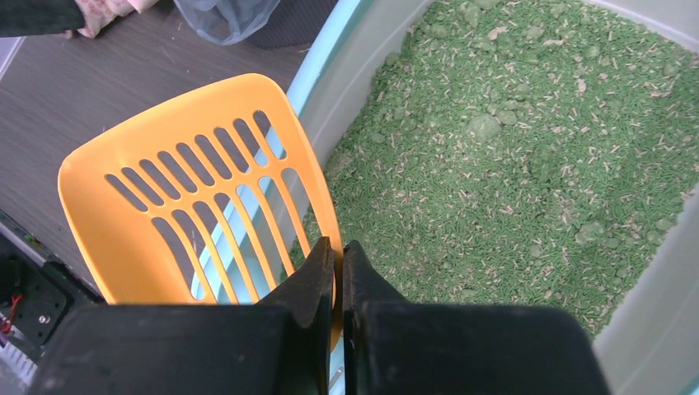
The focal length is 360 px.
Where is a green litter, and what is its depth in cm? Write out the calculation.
Position in the image: (510, 185)
Opposite edges: (373, 81), (664, 236)
Apparent size = √((664 − 373)² + (236 − 81)²) = 330 px
Actual size ≈ 28.3 cm
Depth = focal length × actual size ÷ apparent size = 360 × 28.3 ÷ 330 = 30.9 cm
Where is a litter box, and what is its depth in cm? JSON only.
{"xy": [646, 343], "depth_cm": 25.4}
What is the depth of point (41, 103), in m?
0.490
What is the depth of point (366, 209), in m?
0.350
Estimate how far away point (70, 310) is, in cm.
42.2
